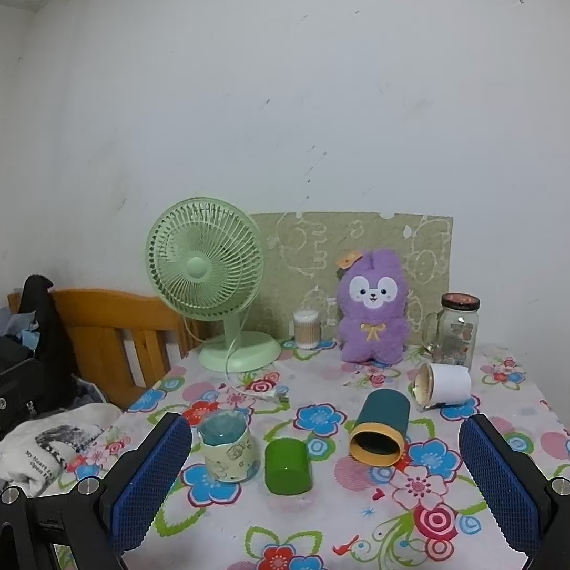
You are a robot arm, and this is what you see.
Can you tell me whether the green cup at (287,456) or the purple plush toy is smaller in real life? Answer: The green cup.
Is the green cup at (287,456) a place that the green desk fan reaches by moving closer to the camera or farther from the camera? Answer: Closer.
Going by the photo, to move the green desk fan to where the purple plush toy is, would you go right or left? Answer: Right.
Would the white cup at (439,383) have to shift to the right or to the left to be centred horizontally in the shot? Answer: Left.
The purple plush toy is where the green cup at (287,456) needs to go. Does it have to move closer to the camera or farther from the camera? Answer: Farther.
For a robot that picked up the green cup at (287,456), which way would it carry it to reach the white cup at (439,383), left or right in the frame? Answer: Right.
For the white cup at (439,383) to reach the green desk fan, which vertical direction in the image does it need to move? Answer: Up.
